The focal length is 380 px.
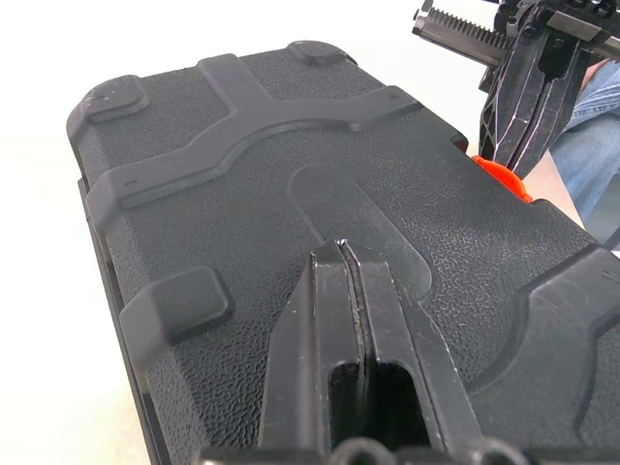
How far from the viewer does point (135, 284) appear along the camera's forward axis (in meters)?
0.12

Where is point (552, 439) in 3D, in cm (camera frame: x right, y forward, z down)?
(5.8, 9.0, 4.9)

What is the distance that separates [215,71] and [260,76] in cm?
1.9

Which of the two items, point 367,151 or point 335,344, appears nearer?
point 335,344

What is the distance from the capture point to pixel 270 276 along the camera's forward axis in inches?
4.65

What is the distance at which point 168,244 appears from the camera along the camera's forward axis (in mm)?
128

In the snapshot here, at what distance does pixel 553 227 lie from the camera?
0.14m

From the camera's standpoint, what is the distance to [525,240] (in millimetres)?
131

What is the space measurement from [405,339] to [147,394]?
0.08 meters

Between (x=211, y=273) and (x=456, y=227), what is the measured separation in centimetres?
8.3

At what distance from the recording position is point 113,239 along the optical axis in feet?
0.45

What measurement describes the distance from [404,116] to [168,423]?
156 millimetres

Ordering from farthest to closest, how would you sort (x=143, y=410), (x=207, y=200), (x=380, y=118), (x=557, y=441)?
(x=380, y=118)
(x=207, y=200)
(x=143, y=410)
(x=557, y=441)

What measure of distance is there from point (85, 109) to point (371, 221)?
137mm

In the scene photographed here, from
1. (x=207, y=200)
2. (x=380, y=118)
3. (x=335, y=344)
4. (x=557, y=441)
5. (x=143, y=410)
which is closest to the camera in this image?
(x=335, y=344)

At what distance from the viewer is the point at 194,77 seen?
0.536 ft

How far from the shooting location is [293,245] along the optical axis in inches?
4.95

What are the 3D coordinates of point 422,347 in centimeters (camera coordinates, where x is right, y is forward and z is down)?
(1.9, 6.3, 1.9)

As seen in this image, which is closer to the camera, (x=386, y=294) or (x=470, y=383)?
(x=386, y=294)

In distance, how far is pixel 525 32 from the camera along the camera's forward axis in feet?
0.54

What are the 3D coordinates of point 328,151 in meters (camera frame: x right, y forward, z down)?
(0.008, 0.163, -0.035)

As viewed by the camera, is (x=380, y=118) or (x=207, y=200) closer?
(x=207, y=200)

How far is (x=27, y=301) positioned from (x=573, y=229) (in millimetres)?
205
